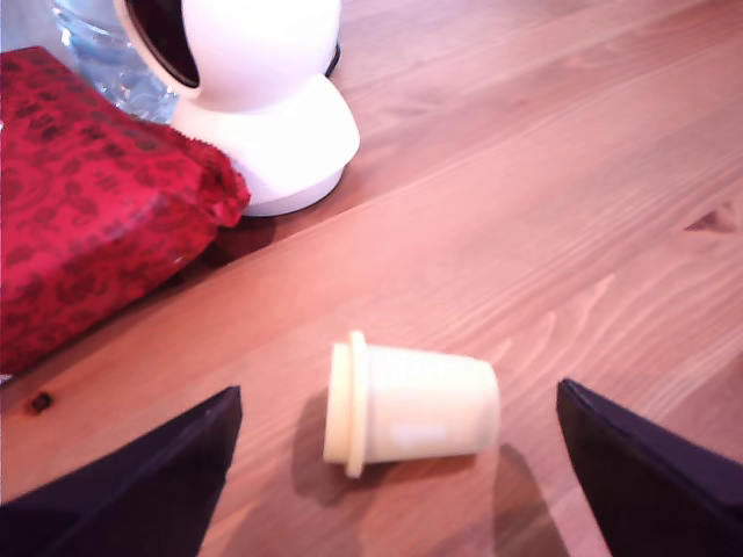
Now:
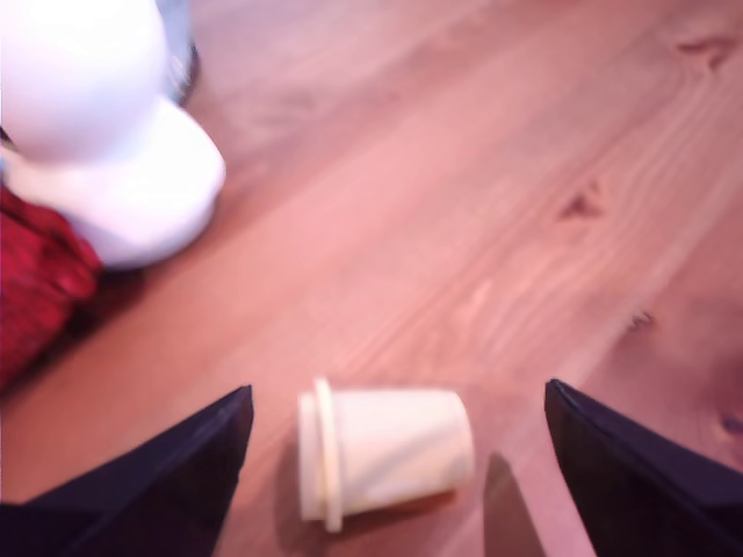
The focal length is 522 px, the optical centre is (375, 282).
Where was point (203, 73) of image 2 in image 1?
[340, 65]
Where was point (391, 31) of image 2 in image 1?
[524, 47]
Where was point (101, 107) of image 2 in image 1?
[278, 56]
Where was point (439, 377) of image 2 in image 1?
[553, 354]
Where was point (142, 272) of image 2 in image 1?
[273, 220]
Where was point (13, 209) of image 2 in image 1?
[175, 140]
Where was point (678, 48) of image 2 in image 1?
out of view
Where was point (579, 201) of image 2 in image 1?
[712, 215]
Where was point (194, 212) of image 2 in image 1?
[329, 173]
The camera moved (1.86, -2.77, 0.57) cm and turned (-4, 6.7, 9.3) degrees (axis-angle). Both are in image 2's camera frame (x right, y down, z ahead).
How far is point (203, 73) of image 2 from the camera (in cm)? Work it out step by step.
In image 1: (340, 65)
Lens distortion: small
With the camera's turn undone = (340, 65) rotated by (4, -6.7, -9.3) degrees = (236, 31)
Disparity in y = 31 − 73 = -42 px
Pixels from centre = 31 − 282 = -251 px
Depth = (focal length × move down − pixels from centre × move ahead) ÷ disparity = (522 × (-2.77) − (-251) × 0.57) ÷ (-42) = (-1445.94 − (-143.07)) ÷ (-42) = -1302.87 ÷ (-42) = 31.0 cm
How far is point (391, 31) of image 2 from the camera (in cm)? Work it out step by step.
In image 1: (524, 47)
Lens distortion: small
With the camera's turn undone = (524, 47) rotated by (4, -6.7, -9.3) degrees = (421, -9)
Disparity in y = -9 − 31 = -40 px
Pixels from centre = -9 − 282 = -291 px
Depth = (focal length × move down − pixels from centre × move ahead) ÷ disparity = (522 × (-2.77) − (-291) × 0.57) ÷ (-40) = (-1445.94 − (-165.87)) ÷ (-40) = -1280.07 ÷ (-40) = 32.0 cm
